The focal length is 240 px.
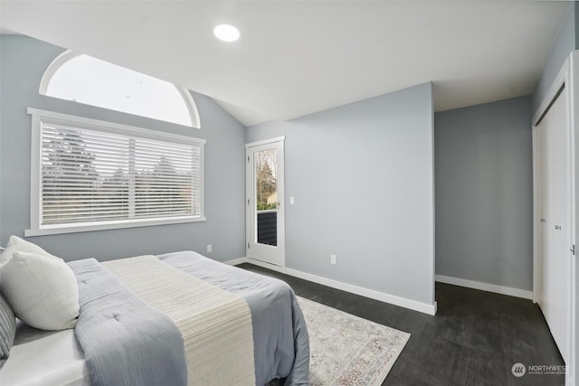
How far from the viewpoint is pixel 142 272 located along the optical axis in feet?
6.12

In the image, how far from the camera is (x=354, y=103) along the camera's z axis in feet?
10.1

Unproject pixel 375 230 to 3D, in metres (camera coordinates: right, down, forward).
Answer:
(1.02, 0.44, 2.88)

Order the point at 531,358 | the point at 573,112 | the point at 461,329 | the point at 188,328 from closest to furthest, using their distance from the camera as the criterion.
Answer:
the point at 188,328, the point at 573,112, the point at 531,358, the point at 461,329

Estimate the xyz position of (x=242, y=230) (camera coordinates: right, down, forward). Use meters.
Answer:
(-0.86, 0.67, 4.40)

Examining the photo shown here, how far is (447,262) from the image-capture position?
11.0ft

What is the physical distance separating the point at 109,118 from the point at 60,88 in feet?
1.67

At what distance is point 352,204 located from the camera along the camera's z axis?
10.1 ft

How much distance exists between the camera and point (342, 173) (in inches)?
126

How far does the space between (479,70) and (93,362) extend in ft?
11.0

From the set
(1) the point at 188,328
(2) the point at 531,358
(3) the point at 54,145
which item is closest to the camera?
(1) the point at 188,328

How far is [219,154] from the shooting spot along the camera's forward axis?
4.07 metres

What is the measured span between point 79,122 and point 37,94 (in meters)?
0.39

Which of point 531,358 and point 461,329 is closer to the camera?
point 531,358

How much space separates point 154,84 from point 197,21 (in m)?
2.27

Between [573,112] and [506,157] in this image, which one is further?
[506,157]

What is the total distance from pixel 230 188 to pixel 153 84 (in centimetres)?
188

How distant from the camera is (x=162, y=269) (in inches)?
75.5

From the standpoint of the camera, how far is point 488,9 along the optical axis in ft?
5.03

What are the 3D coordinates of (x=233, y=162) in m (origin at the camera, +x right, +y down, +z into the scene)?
(-0.98, -0.54, 4.29)

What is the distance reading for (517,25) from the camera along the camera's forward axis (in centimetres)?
168

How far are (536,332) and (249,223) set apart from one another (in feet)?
12.2

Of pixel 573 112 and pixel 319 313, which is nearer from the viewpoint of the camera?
pixel 573 112
